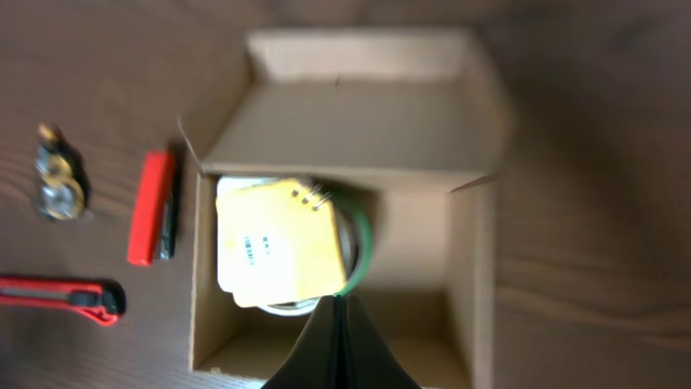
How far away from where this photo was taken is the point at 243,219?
23.7 cm

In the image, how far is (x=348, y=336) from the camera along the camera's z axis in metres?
0.07

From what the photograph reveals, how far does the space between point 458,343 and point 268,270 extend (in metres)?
0.15

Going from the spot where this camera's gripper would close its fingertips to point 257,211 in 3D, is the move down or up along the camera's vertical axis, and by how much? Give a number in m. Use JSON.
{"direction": "up", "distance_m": 0.023}

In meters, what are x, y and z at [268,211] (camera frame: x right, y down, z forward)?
(-0.050, 0.012, 0.235)

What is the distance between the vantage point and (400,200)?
321 mm

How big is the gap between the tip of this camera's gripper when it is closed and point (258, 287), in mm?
153

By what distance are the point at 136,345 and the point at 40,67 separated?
0.30 m

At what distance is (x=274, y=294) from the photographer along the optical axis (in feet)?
0.76

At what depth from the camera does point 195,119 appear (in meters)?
0.24

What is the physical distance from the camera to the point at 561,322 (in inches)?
11.90

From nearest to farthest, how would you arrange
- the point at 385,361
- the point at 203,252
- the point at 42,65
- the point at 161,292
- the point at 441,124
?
the point at 385,361
the point at 203,252
the point at 441,124
the point at 161,292
the point at 42,65

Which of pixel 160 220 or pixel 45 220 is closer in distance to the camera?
pixel 160 220

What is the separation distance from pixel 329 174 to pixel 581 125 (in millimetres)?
241

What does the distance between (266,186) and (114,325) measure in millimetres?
239

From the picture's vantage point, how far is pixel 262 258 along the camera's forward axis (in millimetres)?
234

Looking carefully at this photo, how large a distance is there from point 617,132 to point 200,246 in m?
0.36

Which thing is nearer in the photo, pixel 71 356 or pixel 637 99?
pixel 637 99

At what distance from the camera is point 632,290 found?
299mm

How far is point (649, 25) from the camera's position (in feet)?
1.03

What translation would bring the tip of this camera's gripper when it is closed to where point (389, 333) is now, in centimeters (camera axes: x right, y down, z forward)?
(4.2, 9.1, 21.8)

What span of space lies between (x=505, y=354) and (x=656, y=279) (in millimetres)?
144

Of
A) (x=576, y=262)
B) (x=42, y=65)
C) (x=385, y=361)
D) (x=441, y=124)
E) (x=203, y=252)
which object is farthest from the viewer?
(x=42, y=65)

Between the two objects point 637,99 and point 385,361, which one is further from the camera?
point 637,99

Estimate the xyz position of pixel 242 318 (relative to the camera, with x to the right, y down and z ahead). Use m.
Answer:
(-0.089, 0.111, 0.311)

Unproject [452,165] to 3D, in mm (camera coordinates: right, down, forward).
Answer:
(72, -18, 227)

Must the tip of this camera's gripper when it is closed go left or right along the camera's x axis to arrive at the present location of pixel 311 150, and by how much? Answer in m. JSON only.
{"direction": "left", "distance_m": 0.021}
